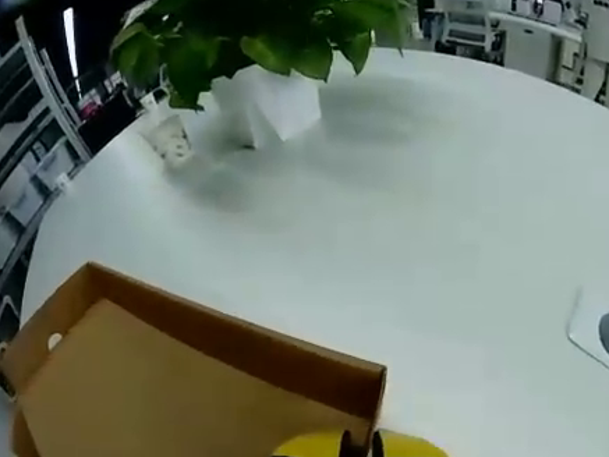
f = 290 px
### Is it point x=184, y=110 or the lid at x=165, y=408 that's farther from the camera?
point x=184, y=110

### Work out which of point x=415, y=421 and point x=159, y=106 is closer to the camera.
point x=415, y=421

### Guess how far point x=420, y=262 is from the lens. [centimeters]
21.2 cm

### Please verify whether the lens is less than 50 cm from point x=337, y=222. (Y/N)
Y

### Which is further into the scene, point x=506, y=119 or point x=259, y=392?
point x=506, y=119

